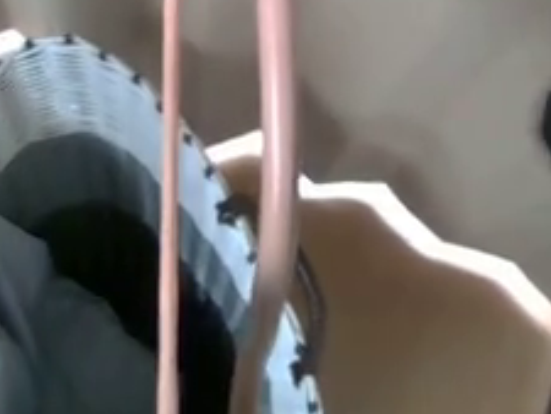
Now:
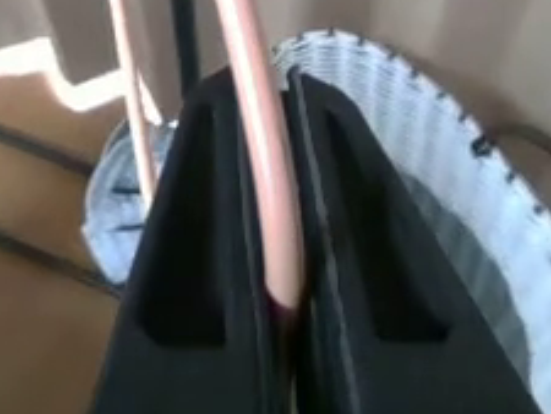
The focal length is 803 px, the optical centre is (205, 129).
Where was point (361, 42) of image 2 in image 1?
[103, 55]
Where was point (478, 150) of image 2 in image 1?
[223, 215]
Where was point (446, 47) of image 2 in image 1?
[223, 39]
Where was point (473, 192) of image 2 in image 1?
[228, 240]
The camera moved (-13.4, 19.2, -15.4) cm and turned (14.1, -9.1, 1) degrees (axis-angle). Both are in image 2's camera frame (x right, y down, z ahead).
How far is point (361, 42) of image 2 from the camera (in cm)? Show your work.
In image 1: (103, 55)
Lens distortion: small
With the camera's turn undone = (103, 55) rotated by (-14.1, 9.1, -1) degrees = (232, 255)
Parallax in y = 255 - 42 = 213 px
Pixels from centre = 255 - 129 = 126 px
Depth = (focal length × move down - pixels from centre × move ahead) / parallax = (803 × 19.2 - 126 × (-15.4)) / 213 = (15417.6 - (-1940.4)) / 213 = 17358 / 213 = 81.5 cm
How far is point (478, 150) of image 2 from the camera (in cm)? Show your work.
In image 1: (223, 215)
Lens distortion: small
With the camera's turn undone = (223, 215) rotated by (-14.1, 9.1, -1) degrees = (361, 427)
Parallax in y = 427 - 150 = 277 px
Pixels from centre = 427 - 129 = 298 px
Depth = (focal length × move down - pixels from centre × move ahead) / parallax = (803 × 19.2 - 298 × (-15.4)) / 277 = (15417.6 - (-4589.2)) / 277 = 20006.8 / 277 = 72.2 cm
